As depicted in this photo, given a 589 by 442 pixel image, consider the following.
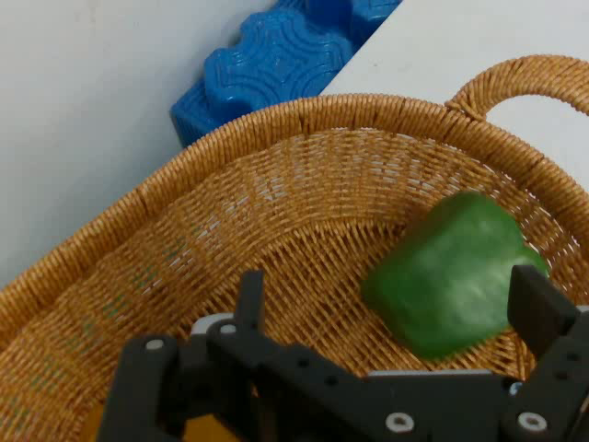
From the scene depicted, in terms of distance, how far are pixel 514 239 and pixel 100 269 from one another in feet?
0.67

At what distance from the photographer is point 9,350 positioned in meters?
0.27

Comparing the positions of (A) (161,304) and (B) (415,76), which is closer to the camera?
(A) (161,304)

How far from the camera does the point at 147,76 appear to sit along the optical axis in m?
0.48

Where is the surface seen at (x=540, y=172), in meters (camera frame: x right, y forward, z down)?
(0.126, 0.288, -0.024)

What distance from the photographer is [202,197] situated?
1.003 feet

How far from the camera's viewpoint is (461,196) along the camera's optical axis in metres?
0.28

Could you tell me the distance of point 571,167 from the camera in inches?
14.72

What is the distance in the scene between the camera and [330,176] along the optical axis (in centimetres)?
32.9

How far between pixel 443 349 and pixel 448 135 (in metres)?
0.12

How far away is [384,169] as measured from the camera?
329 millimetres

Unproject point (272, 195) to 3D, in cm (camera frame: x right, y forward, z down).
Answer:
(-1.3, 32.5, -1.4)

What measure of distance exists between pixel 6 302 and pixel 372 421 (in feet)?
0.70

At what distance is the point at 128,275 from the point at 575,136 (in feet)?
1.00

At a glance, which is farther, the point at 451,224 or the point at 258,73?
the point at 258,73

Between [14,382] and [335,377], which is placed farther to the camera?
[14,382]

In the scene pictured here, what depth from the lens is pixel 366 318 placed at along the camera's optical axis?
31.7 cm

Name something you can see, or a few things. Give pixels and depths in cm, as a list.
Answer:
- green bell pepper (451,274): 25.7 cm
